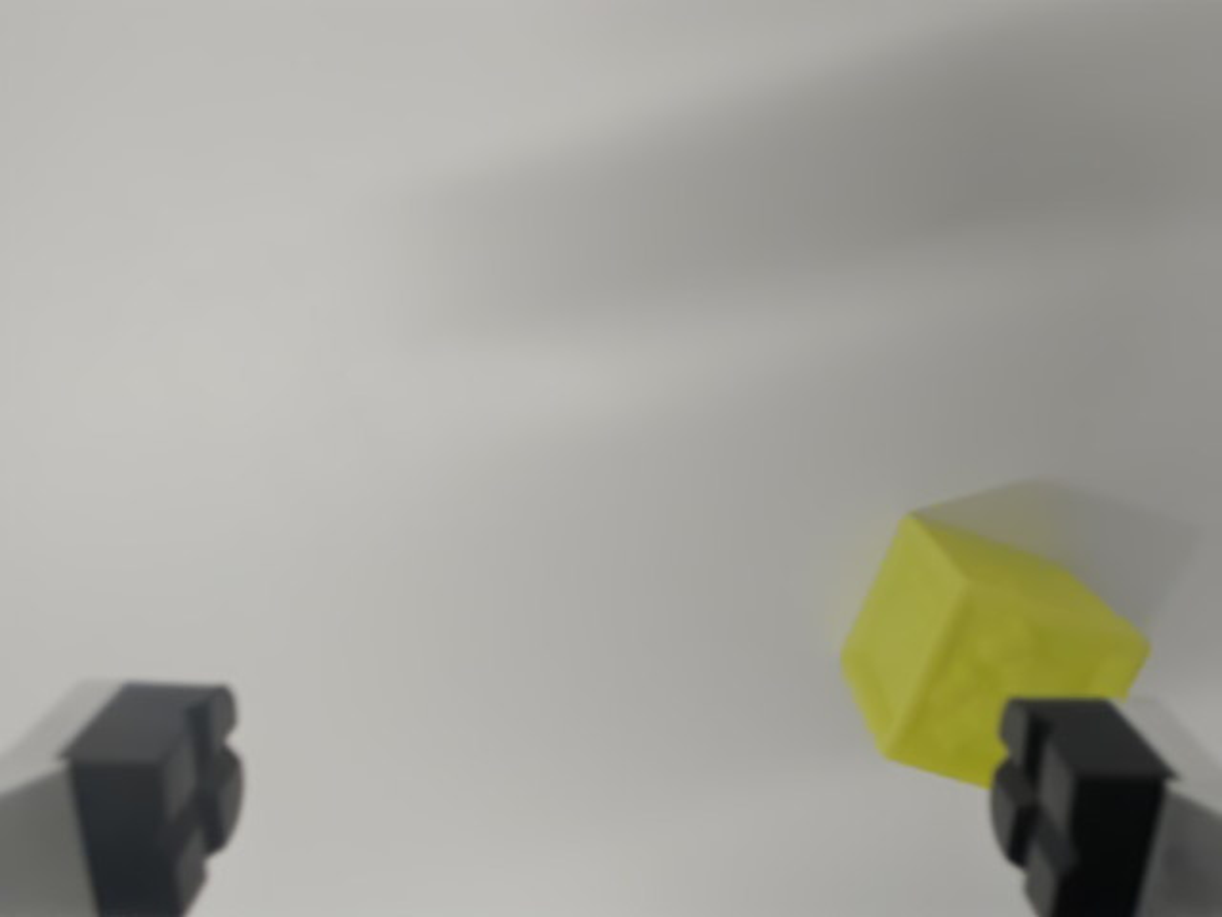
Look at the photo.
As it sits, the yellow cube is 5.3 cm tall.
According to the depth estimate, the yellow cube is 24.9 cm from the camera.
